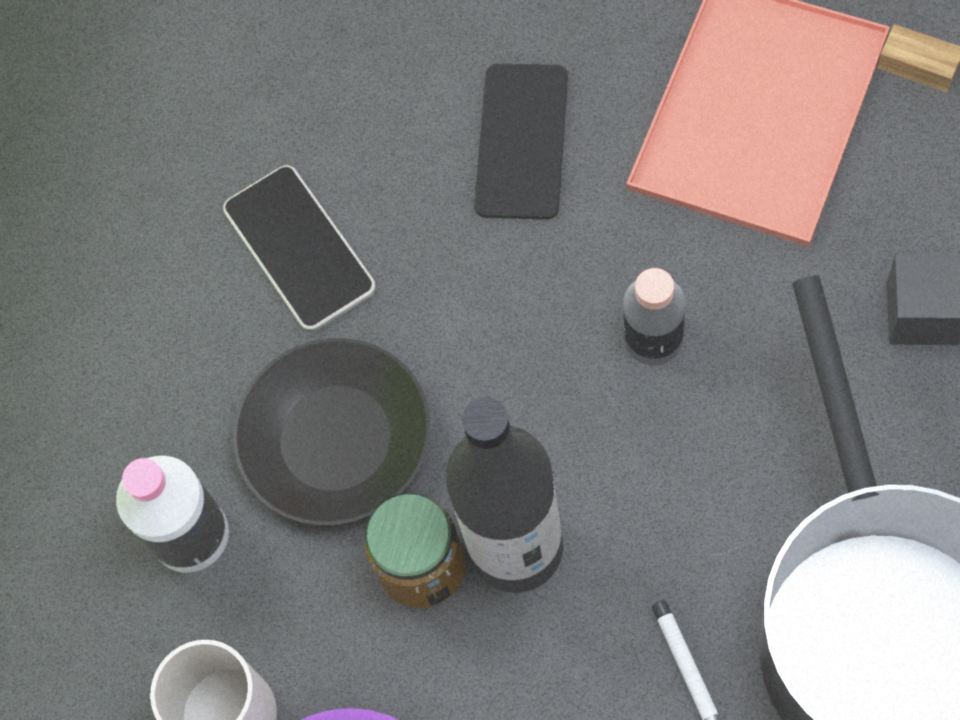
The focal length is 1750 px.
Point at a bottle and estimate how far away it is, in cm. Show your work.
Position in the image: (504, 500)
Endpoints: (455, 510), (552, 478)
Span in the image = √((552 - 455)² + (510 - 478)²) = 102 px
True span ≈ 7.2 cm
Depth = focal length · true span / span in the image = 1750 · 7.2 / 102 = 123.5 cm
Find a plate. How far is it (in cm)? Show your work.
Position in the image: (331, 431)
Endpoints: (250, 487), (412, 373)
Span in the image = √((412 - 250)² + (487 - 373)²) = 198 px
True span ≈ 16.3 cm
Depth = focal length · true span / span in the image = 1750 · 16.3 / 198 = 144.1 cm
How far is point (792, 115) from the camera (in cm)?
153.9
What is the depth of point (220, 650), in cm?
132.6
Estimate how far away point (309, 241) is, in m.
1.527
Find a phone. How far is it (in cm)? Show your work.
Position in the image: (299, 248)
Endpoints: (264, 271), (333, 224)
Span in the image = √((333 - 264)² + (271 - 224)²) = 83 px
True span ≈ 7.4 cm
Depth = focal length · true span / span in the image = 1750 · 7.4 / 83 = 156.0 cm
